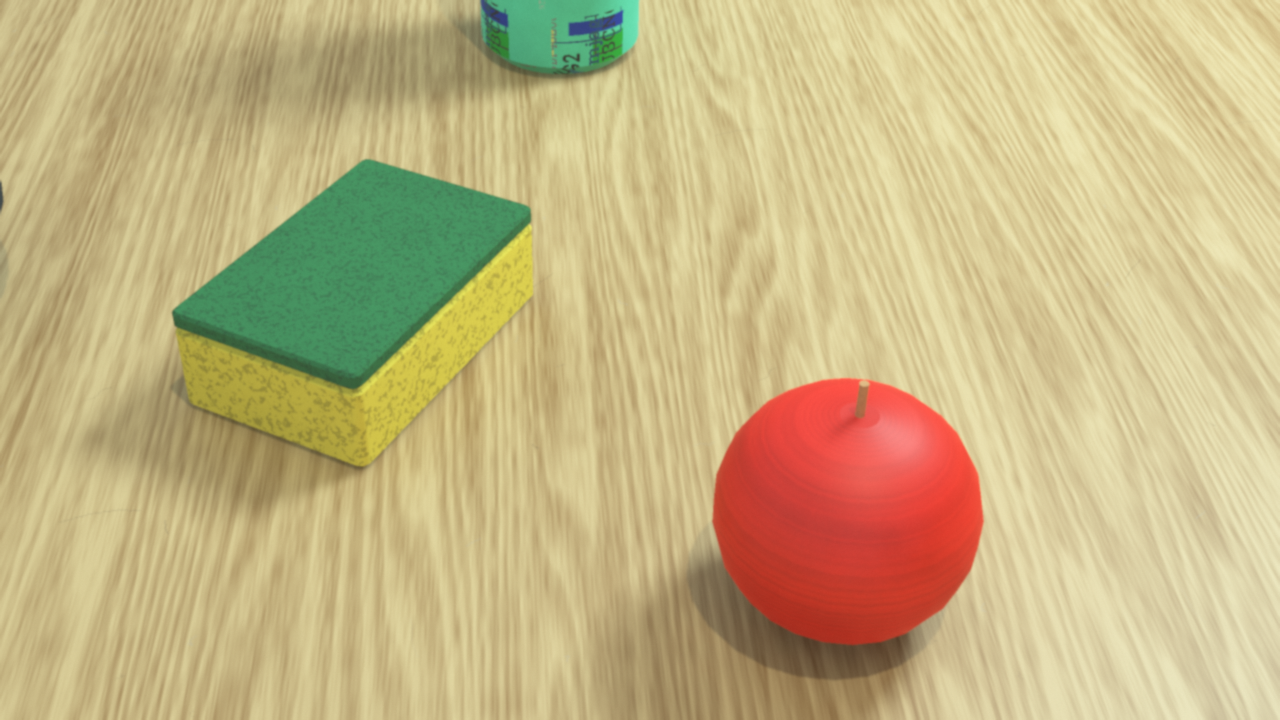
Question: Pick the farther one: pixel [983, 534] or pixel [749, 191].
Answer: pixel [749, 191]

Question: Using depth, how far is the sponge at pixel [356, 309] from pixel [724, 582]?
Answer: approximately 5.4 inches

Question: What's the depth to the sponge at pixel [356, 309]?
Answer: approximately 18.5 inches

